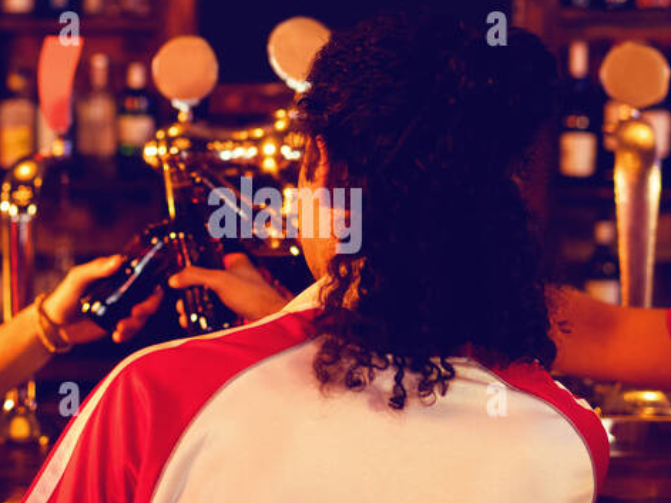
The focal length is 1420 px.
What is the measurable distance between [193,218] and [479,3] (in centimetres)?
235

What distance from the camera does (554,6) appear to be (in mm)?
4001

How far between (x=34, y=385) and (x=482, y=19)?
7.30ft

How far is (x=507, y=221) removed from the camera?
118cm

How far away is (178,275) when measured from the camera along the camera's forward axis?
175 centimetres

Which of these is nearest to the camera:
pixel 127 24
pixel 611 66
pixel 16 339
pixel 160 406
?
pixel 160 406

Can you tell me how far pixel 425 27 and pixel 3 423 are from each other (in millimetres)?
1172

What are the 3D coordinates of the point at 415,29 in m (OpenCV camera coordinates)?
(0.06, -0.18, 1.17)

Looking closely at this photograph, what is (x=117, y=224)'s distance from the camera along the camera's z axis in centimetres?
424

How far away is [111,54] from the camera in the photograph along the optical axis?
415 cm

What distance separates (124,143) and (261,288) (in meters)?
2.36

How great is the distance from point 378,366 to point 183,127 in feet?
3.09

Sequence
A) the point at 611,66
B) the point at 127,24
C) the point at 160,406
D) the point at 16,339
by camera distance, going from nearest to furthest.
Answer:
the point at 160,406 < the point at 16,339 < the point at 611,66 < the point at 127,24

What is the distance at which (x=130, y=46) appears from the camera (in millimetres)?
4140

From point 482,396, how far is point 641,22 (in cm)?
315

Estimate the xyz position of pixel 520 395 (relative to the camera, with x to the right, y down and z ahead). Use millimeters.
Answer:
(154, 120, 1190)

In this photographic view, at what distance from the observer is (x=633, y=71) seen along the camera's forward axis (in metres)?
2.29

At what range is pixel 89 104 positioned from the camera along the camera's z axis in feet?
13.5

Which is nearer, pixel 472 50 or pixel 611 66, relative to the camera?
pixel 472 50

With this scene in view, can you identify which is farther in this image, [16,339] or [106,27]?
[106,27]

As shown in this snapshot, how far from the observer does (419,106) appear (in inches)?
45.4

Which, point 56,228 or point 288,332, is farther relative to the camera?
point 56,228

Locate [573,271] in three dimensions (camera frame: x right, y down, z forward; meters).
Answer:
(0.70, 0.06, 4.21)
